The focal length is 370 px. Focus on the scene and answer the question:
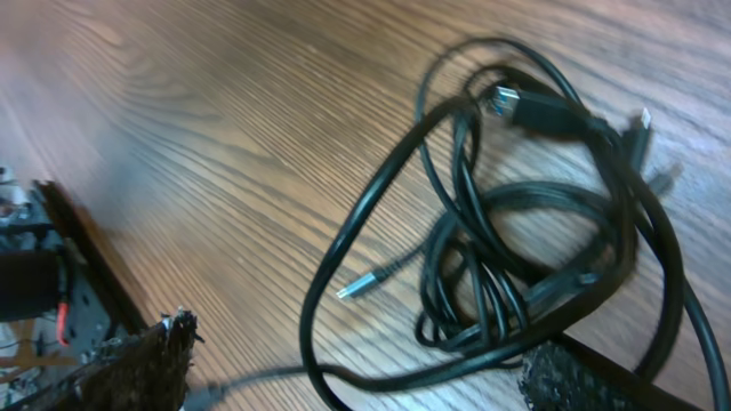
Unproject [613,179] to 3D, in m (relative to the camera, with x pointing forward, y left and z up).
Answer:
(0.154, -0.105, 0.010)

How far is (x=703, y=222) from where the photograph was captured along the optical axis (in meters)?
0.149

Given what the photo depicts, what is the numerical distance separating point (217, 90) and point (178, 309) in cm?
19.0

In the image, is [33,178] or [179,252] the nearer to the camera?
[179,252]

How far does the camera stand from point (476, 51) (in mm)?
199

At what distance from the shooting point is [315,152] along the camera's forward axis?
25.1 cm

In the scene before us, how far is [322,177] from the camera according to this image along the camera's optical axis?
0.247 m

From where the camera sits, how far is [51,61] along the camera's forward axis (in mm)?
476

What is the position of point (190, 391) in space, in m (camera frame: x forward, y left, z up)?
(0.305, 0.143, -0.156)

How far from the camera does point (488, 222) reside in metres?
0.162

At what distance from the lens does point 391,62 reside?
8.84 inches

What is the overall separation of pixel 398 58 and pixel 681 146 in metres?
0.146

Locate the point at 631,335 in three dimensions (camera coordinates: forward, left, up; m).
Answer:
(0.159, -0.117, -0.057)

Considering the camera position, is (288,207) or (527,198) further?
(288,207)

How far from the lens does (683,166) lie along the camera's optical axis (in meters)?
0.153

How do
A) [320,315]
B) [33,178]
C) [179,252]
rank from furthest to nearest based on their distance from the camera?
[33,178], [179,252], [320,315]

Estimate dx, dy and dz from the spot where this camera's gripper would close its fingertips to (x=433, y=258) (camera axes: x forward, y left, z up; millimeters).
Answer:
(91, -36, 7)

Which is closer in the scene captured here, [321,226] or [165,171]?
[321,226]

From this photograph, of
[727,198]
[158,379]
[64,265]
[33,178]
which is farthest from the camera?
[33,178]

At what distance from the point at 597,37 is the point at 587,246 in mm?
97

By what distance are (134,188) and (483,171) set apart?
0.335 metres

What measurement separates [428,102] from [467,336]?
0.126 metres

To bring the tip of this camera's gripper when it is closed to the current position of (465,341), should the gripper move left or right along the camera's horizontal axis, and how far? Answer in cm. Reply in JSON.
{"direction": "right", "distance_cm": 4.9}

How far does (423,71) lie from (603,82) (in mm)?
91

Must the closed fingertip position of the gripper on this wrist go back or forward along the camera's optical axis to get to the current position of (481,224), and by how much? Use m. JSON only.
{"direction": "forward", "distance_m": 0.068}

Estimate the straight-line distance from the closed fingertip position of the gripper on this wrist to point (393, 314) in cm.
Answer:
12.7

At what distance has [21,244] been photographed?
1.243ft
